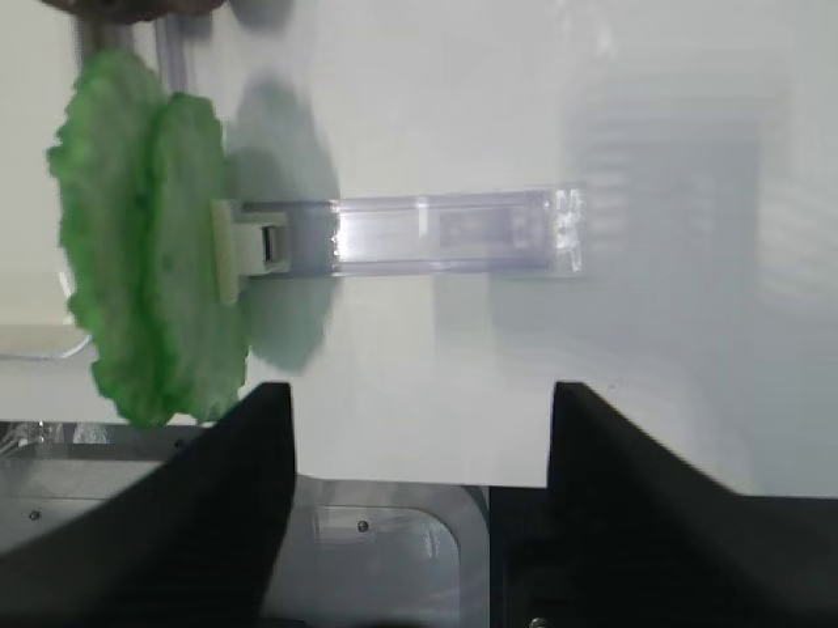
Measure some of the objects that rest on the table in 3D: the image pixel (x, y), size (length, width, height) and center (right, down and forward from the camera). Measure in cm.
green scalloped sponge: [138, 170]; [11.4, 1.5, 12.4]; [-7.6, -2.4, 22.1] cm

